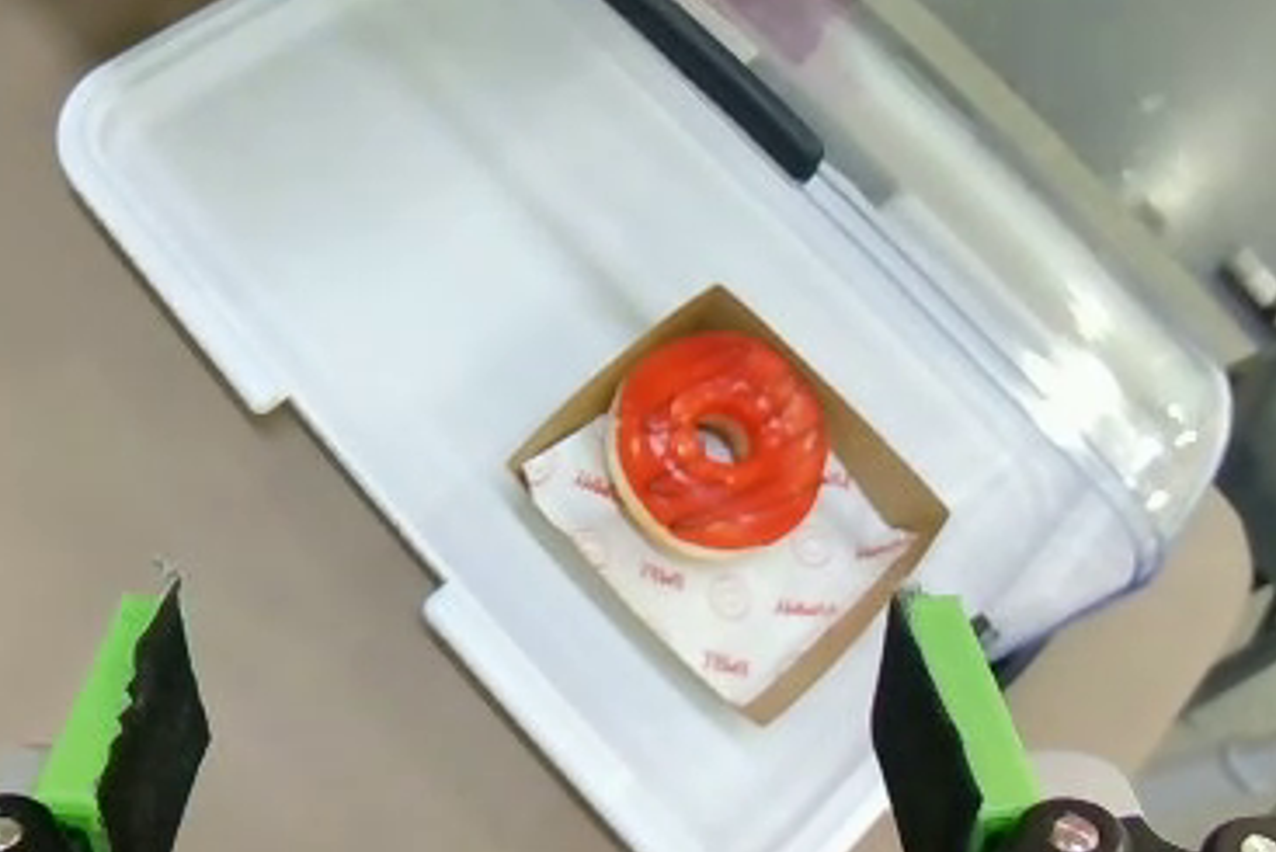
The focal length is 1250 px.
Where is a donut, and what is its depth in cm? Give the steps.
Location: (700, 505)
Opposite edges: (717, 335), (717, 554)
Size in pixels = 554 − 335 = 219 px
Real size ≈ 9.1 cm
Depth = focal length × real size ÷ size in pixels = 1250 × 9.1 ÷ 219 = 51.9 cm
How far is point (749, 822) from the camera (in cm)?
45.0
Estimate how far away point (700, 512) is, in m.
0.485
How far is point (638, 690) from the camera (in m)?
0.471
